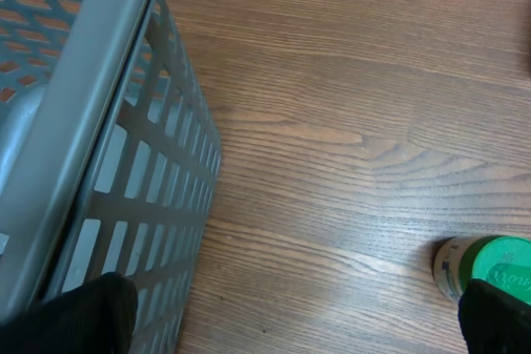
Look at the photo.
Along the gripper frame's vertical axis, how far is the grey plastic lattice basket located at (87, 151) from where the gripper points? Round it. 4 cm up
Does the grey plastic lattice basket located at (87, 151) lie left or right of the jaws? left
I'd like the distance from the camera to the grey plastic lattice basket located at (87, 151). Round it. 8 cm
